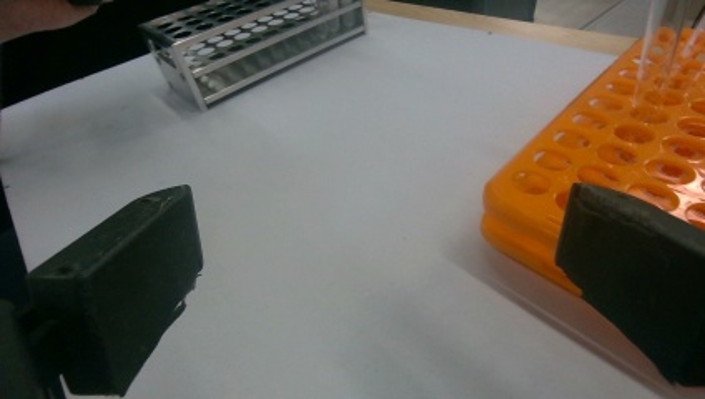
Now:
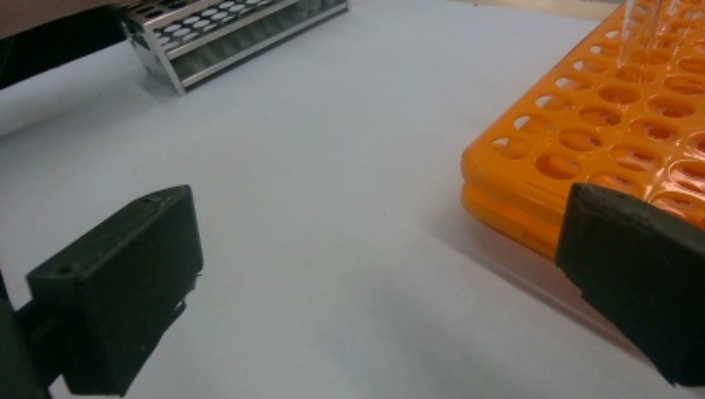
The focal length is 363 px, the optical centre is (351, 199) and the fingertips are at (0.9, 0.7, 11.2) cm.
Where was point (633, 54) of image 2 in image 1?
[647, 94]
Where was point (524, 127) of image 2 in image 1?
[543, 162]
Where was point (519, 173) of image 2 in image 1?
[540, 208]
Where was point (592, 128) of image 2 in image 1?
[609, 167]
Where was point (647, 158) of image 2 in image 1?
[661, 195]
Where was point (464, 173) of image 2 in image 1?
[486, 204]
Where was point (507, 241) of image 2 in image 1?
[527, 272]
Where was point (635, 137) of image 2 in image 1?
[651, 177]
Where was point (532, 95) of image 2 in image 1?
[551, 131]
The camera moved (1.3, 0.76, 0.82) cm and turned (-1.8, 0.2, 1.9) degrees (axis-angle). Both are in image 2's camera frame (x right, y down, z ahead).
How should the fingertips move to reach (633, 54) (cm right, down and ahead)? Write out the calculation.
Match in image 1: (647, 94)
Lens distortion: small
Without the rotation = (647, 94) rotated by (1.8, -0.2, -1.9) degrees = (644, 72)
Parallax in y = 72 - 54 = 18 px
Pixels from centre = 72 - 199 = -127 px
Depth = (focal length * move down - pixels from centre * move ahead) / parallax = (363 * 0.76 - (-127) * 0.82) / 18 = (275.88 - (-104.14)) / 18 = 380.02 / 18 = 21.1 cm
Right of the camera ~ 16.6 cm
Down from the camera ~ -8.5 cm
Offset = (right, down, depth) - fingertips = (16.6, -8.5, 21.1) - (0.9, 0.7, 11.2) = (15.7, -9.2, 9.9) cm
If I closed now, would that point be between the fingertips? no
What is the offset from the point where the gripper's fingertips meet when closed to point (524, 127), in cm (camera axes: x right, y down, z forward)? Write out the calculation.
Match in image 1: (543, 162)
Lens distortion: small
Without the rotation = (543, 162) rotated by (1.8, -0.2, -1.9) degrees = (541, 144)
Parallax in x = 541 - 524 = 17 px
Pixels from centre = 541 - 351 = 190 px
Depth = (focal length * move right - pixels from centre * move ahead) / parallax = (363 * 1.3 - 190 * 0.82) / 17 = (471.9 - 155.8) / 17 = 316.1 / 17 = 18.6 cm
Right of the camera = (x - centre x) * depth / focal length = (524 - 351) * 18.6 / 363 = 8.9 cm
Down from the camera = (y - centre y) * depth / focal length = (127 - 199) * 18.6 / 363 = -3.7 cm
Offset = (right, down, depth) - fingertips = (8.9, -3.7, 18.6) - (0.9, 0.7, 11.2) = (8.0, -4.4, 7.4) cm
If I closed now, would that point be between the fingertips? no
